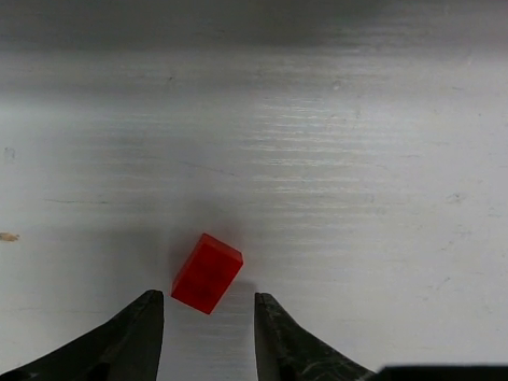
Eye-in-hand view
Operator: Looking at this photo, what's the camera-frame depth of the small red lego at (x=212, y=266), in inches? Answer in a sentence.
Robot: The range from the camera to the small red lego at (x=212, y=266) is 5.8 in.
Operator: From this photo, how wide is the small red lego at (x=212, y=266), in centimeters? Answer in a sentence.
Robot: The small red lego at (x=212, y=266) has a width of 1.7 cm.
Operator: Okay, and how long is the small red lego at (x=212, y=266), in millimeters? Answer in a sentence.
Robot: At full length, the small red lego at (x=212, y=266) measures close to 25 mm.
